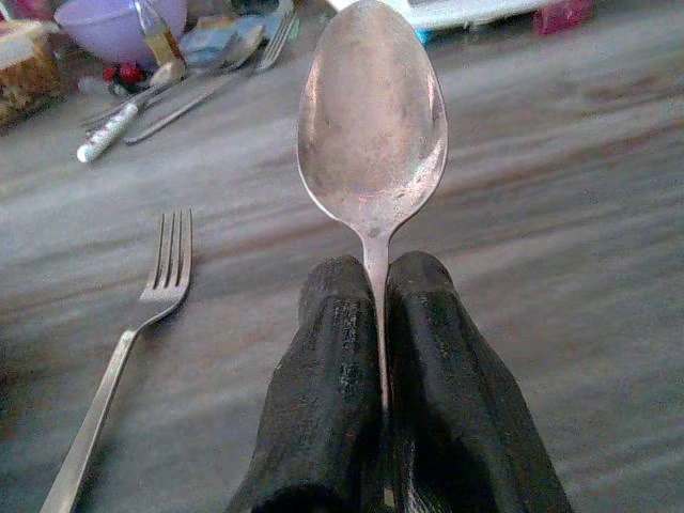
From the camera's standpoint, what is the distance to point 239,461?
0.400 feet

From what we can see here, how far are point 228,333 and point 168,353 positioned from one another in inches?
0.92

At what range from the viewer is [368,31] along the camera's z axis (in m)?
0.119

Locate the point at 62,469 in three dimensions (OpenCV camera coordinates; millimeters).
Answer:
(-84, 67, 130)

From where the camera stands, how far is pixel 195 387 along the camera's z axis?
0.473 feet

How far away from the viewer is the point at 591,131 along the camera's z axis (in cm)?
19.4

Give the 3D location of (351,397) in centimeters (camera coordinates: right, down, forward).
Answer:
(0.2, 2.0, 5.9)

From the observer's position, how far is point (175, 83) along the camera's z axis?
0.389m

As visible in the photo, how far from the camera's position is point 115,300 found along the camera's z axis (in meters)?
0.185

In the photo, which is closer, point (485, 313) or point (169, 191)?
point (485, 313)

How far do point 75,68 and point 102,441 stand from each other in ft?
1.490

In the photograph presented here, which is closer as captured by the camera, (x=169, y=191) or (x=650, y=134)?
(x=650, y=134)

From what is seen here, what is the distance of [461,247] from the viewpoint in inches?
6.36

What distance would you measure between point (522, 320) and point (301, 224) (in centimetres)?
10.1

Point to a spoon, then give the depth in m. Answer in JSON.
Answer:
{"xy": [370, 127], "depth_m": 0.121}

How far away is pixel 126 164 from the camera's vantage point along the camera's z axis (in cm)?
29.2

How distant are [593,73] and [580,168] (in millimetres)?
89

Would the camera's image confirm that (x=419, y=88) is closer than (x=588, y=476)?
No
